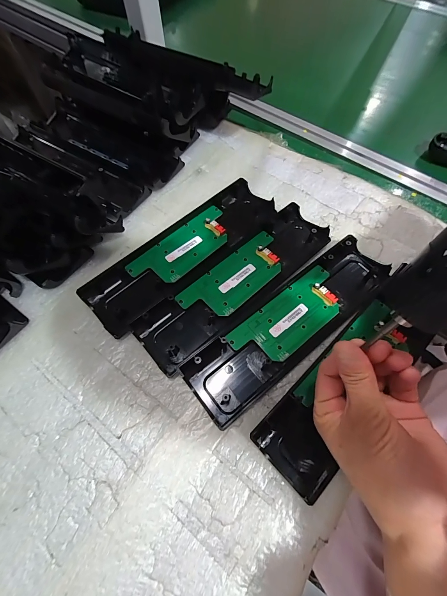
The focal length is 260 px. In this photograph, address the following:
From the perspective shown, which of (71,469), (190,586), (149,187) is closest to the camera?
(190,586)

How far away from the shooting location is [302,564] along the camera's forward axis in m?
0.20

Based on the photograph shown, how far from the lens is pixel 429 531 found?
0.14 metres

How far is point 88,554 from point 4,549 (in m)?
0.06

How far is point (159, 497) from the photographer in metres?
0.21

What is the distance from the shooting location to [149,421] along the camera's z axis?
0.781ft

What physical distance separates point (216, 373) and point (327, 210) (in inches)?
10.28

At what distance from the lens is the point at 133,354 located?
0.866 ft

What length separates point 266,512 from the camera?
0.21 meters

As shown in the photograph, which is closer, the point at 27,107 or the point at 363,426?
the point at 363,426

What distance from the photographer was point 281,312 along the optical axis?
0.27 m

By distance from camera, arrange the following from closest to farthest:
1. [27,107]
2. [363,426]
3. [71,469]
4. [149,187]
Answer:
1. [363,426]
2. [71,469]
3. [149,187]
4. [27,107]

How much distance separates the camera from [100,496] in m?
0.21

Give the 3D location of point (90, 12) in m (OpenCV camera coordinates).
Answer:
(-0.327, -0.700, 0.643)

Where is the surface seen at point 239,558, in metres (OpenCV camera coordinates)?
(0.012, 0.195, 0.196)

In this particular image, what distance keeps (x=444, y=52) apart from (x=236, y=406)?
0.92m

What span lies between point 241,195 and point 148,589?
0.39 metres

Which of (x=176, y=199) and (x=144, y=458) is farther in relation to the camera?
(x=176, y=199)

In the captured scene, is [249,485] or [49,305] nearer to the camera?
[249,485]

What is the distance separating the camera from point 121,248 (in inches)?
12.65

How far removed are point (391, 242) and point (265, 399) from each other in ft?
0.82

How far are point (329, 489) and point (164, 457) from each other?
0.14m

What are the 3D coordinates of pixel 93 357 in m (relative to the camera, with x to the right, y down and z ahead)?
(-0.131, 0.060, 0.263)
